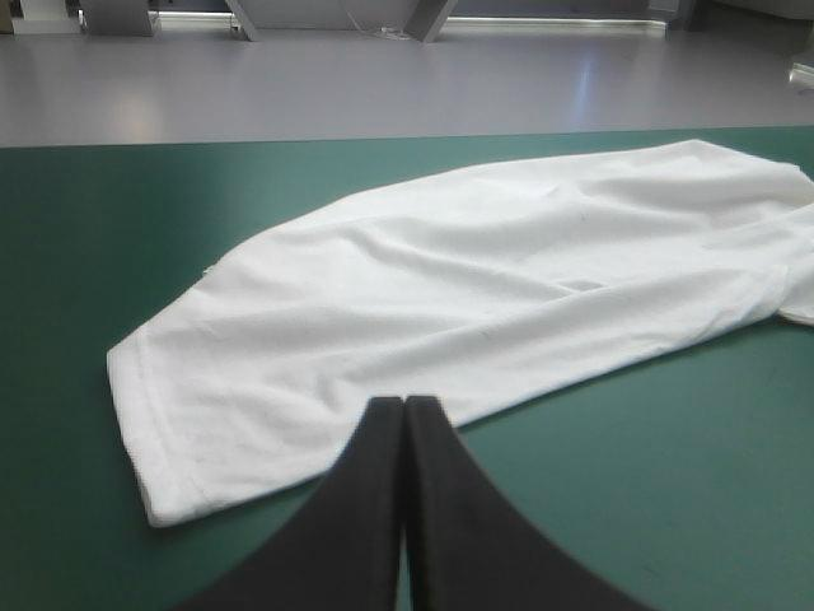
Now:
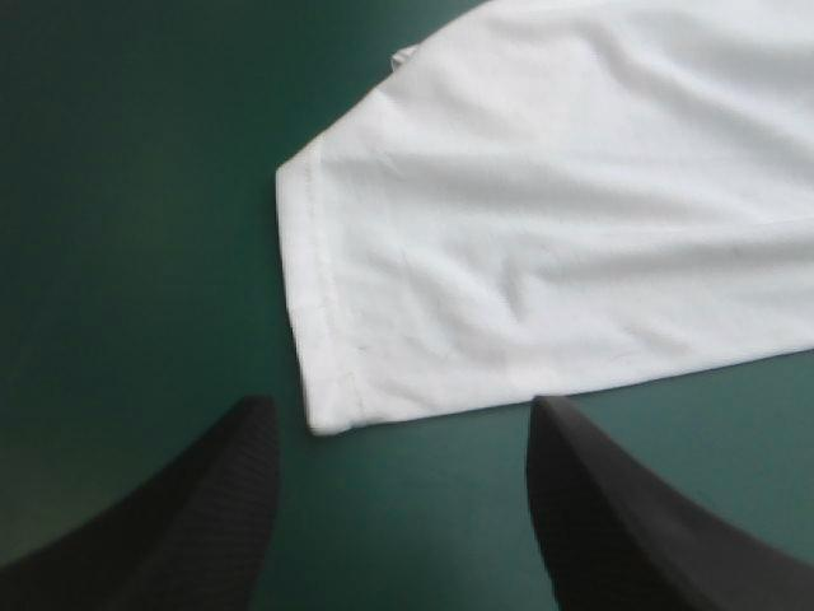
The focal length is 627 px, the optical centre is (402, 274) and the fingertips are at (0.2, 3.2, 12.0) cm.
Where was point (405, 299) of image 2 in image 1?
[234, 420]
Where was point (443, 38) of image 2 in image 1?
[240, 250]
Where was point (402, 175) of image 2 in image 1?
[220, 336]
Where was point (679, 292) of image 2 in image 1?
[457, 371]
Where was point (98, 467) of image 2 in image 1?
out of view
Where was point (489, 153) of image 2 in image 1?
[289, 307]
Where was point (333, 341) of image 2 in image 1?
[171, 459]
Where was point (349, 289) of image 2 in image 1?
[183, 423]
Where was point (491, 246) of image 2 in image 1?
[304, 369]
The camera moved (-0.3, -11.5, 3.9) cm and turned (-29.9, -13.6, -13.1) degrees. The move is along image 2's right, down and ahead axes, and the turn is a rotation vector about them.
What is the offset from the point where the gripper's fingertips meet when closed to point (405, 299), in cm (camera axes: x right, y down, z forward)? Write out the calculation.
Match in image 1: (234, 420)
Lens distortion: small
Corrected for the turn = (234, 420) rotated by (29.9, 13.6, 13.1) degrees = (396, 62)
Shift in y = 62 - 299 = -237 px
Pixels from centre = 62 - 274 = -212 px
Depth = (focal length · move down - pixels from centre · move ahead) / shift = (627 · (-11.5) - (-212) · 3.9) / (-237) = (-7210.5 - (-826.8)) / (-237) = -6383.7 / (-237) = 26.9 cm
Right of the camera = (x - centre x) · depth / focal length = (405 - 402) · 26.9 / 627 = 0.1 cm
Down from the camera = (y - centre y) · depth / focal length = (299 - 274) · 26.9 / 627 = 1.1 cm
Offset = (right, down, depth) - fingertips = (0.1, 1.1, 26.9) - (0.2, 3.2, 12.0) = (-0.1, -2.1, 14.9) cm
If I closed now, would that point be between the fingertips? no
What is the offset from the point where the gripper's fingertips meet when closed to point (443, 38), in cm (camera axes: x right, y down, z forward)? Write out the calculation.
Match in image 1: (240, 250)
Lens distortion: small
Corrected for the turn = (240, 250) rotated by (29.9, 13.6, 13.1) degrees = (432, -137)
Shift in y = -137 - 38 = -175 px
Pixels from centre = -137 - 274 = -411 px
Depth = (focal length · move down - pixels from centre · move ahead) / shift = (627 · (-11.5) - (-411) · 3.9) / (-175) = (-7210.5 - (-1602.9)) / (-175) = -5607.6 / (-175) = 32.0 cm
Right of the camera = (x - centre x) · depth / focal length = (443 - 402) · 32.0 / 627 = 2.1 cm
Down from the camera = (y - centre y) · depth / focal length = (38 - 274) · 32.0 / 627 = -12.0 cm
Offset = (right, down, depth) - fingertips = (2.1, -12.0, 32.0) - (0.2, 3.2, 12.0) = (1.9, -15.2, 20.0) cm
If I closed now, would that point be between the fingertips? no
